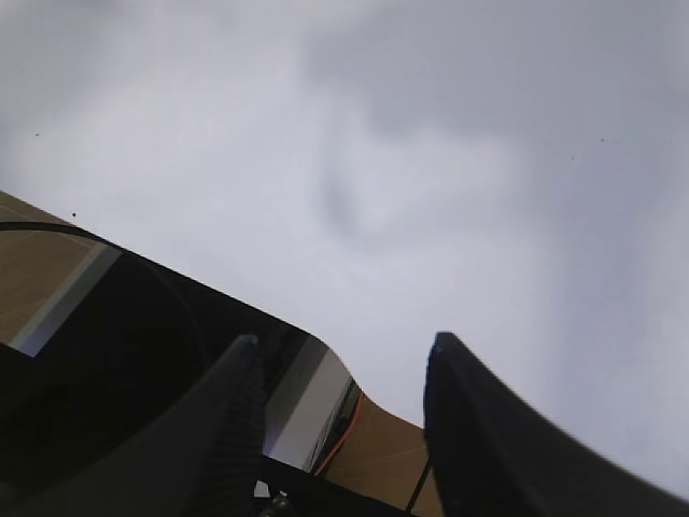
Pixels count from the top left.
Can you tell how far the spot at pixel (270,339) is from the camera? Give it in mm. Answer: 710
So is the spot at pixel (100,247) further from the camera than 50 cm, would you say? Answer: Yep.
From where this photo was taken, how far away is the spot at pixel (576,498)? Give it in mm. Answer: 62
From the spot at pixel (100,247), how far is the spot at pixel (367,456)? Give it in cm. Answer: 73
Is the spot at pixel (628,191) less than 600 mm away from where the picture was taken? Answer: Yep.
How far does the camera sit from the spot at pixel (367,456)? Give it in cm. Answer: 120
